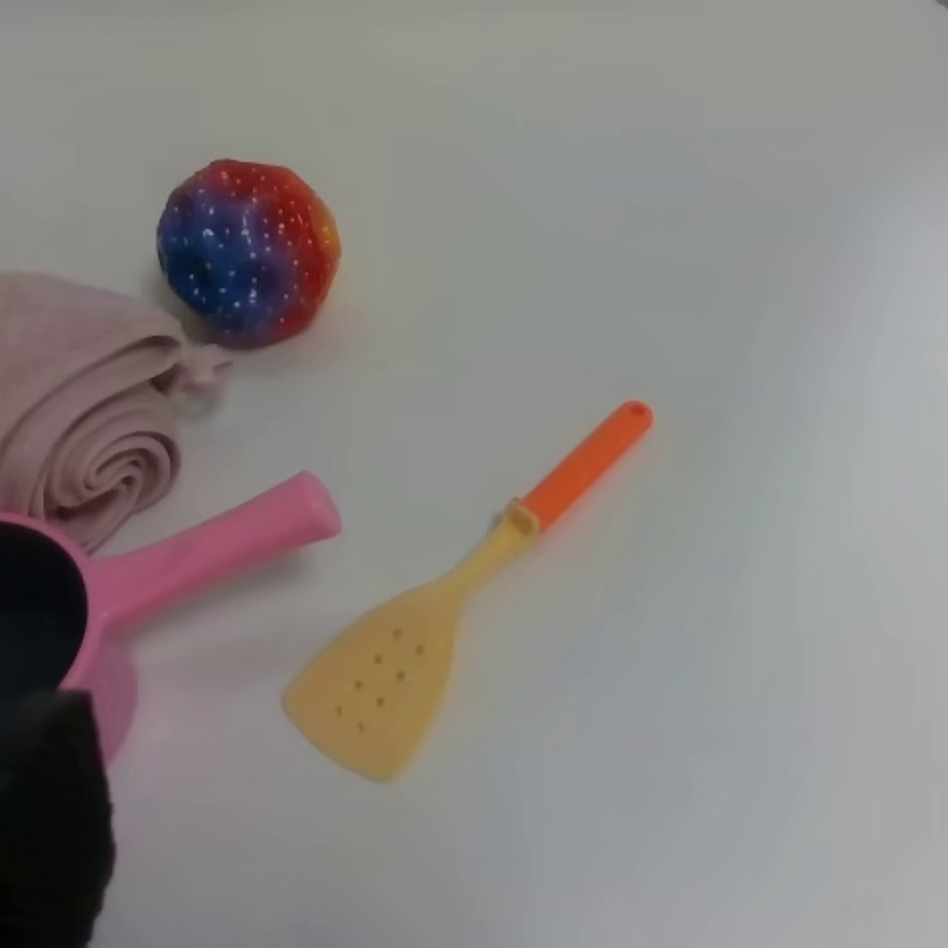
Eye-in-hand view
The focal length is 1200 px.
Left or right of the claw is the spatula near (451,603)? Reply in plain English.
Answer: Left, as far as I can tell.
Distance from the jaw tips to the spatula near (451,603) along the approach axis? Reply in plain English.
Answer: The spatula near (451,603) is 27.0 centimetres ahead.
